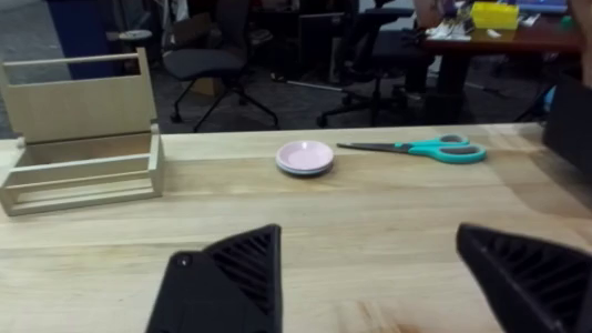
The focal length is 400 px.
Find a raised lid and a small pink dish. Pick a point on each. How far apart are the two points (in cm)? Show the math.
Raised lid: at (80, 108), depth: about 55.3 cm
Small pink dish: at (306, 159), depth: about 57.0 cm
Offset in the image plane: about 31.8 cm
Depth offset = 57.0 - 55.3 = 1.7 cm
Total distance = sqrt(offset in the image plane^2 + depth offset^2) = sqrt(31.8^2 + 1.7^2) = 31.8 cm
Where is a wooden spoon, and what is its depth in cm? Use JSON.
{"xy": [591, 40], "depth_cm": 45.2}
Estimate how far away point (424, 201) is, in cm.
49.0
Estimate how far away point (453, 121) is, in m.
1.696
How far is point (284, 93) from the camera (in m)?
2.908
